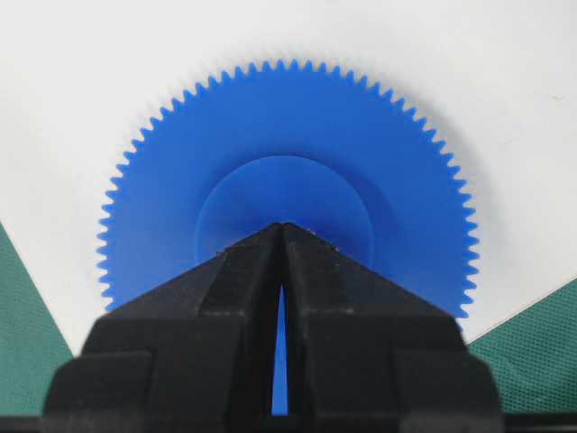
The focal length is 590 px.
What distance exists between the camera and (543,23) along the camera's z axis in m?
0.19

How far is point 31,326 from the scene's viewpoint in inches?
8.34

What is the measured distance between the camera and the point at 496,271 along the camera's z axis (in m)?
0.19

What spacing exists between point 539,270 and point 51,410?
16.3cm

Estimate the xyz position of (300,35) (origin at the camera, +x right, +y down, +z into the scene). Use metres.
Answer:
(0.005, -0.065, 0.201)

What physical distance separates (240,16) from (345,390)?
0.17 metres

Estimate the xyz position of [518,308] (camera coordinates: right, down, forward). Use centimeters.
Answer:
(7.5, 2.7, 18.7)

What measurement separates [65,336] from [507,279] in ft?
0.50

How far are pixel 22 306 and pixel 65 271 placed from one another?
0.02 metres

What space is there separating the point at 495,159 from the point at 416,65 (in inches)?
1.59

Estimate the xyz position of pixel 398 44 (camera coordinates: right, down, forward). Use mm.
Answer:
(38, -60, 196)

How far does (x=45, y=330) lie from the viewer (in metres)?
0.21

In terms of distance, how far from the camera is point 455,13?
0.20 meters

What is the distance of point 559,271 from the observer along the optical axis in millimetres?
186

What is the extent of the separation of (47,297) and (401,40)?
15.3cm

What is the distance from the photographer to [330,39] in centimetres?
19.9

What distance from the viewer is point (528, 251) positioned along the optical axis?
0.19 meters

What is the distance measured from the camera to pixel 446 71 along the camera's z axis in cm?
19.4
